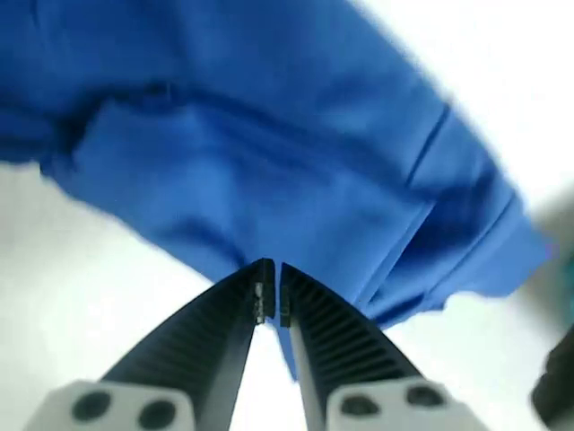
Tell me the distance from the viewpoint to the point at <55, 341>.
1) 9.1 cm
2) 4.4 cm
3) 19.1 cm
3

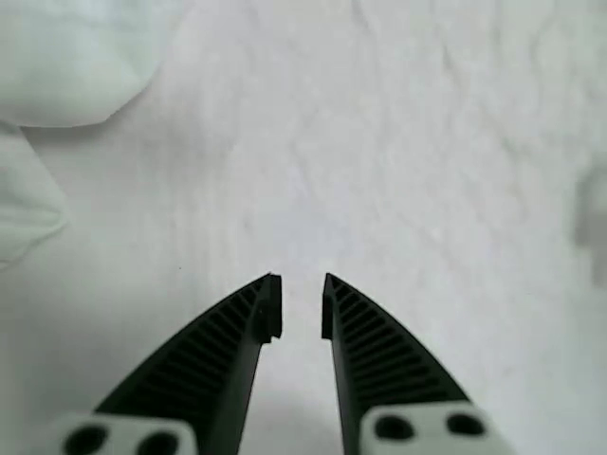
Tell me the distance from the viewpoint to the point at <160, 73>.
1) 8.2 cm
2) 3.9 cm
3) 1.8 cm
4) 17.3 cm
4

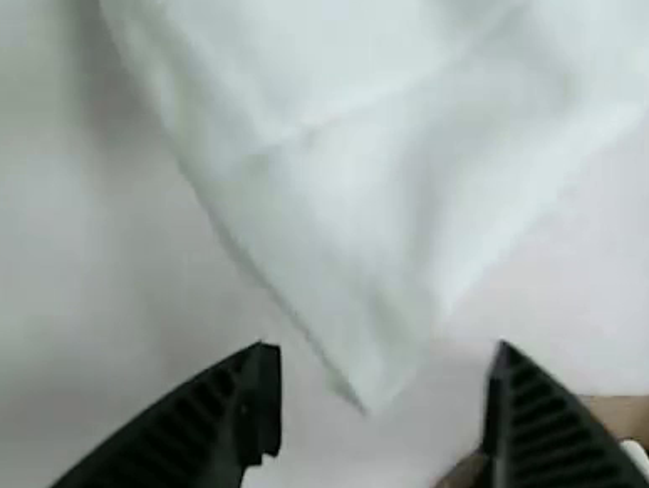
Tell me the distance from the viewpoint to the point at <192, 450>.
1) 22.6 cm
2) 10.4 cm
2

